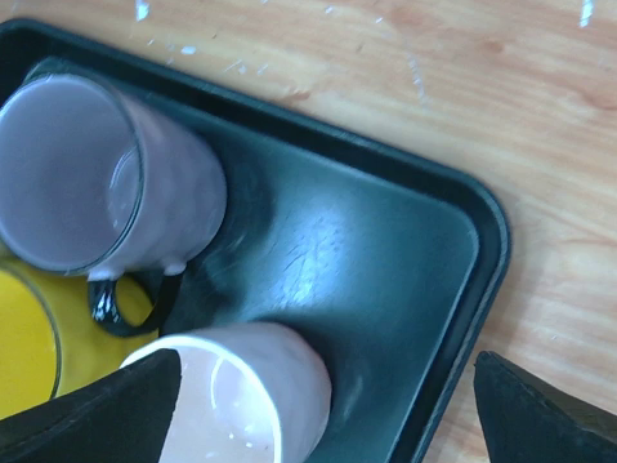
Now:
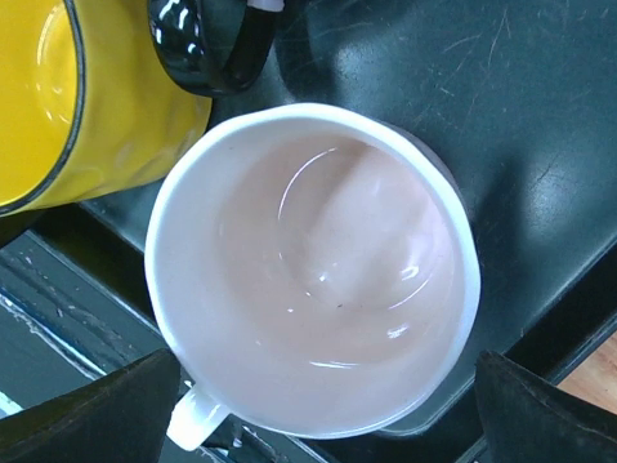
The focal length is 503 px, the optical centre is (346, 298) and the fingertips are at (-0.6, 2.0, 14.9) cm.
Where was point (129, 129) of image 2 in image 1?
[94, 369]
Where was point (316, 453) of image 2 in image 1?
out of view
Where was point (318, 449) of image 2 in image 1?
out of view
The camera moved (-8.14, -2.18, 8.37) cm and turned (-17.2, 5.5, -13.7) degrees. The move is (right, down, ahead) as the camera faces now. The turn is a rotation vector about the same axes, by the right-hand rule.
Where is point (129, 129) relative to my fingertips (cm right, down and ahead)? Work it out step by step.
Same point in image 1: (94, 369)
Lens distortion: small
Without the rotation = (94, 369) rotated by (17.2, -5.5, 13.7) degrees = (32, 145)
Shift in x = 32 - 129 = -97 px
Pixels from centre = 32 - 346 = -314 px
Depth = (focal length * move right - pixels from centre * move ahead) / shift = (503 * (-8.14) - (-314) * 8.37) / (-97) = (-4094.42 - (-2628.18)) / (-97) = -1466.24 / (-97) = 15.1 cm
Right of the camera = (x - centre x) * depth / focal length = (129 - 346) * 15.1 / 503 = -6.5 cm
Down from the camera = (y - centre y) * depth / focal length = (129 - 298) * 15.1 / 503 = -5.1 cm
Offset = (right, down, depth) - fingertips = (-6.5, -5.1, 15.1) - (-0.6, 2.0, 14.9) = (-5.9, -7.1, 0.2) cm
Would closing now pinch that exact spot? no
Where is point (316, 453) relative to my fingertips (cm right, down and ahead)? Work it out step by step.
Same point in image 1: out of view, so can't triangulate
Estimated depth ≈ 22.5 cm
Right of the camera = (x - centre x) * depth / focal length = (316 - 346) * 22.5 / 503 = -1.3 cm
Down from the camera = (y - centre y) * depth / focal length = (453 - 298) * 22.5 / 503 = 6.9 cm
Offset = (right, down, depth) - fingertips = (-1.3, 6.9, 22.5) - (-0.6, 2.0, 14.9) = (-0.7, 4.9, 7.6) cm
Would closing now pinch that exact spot? no
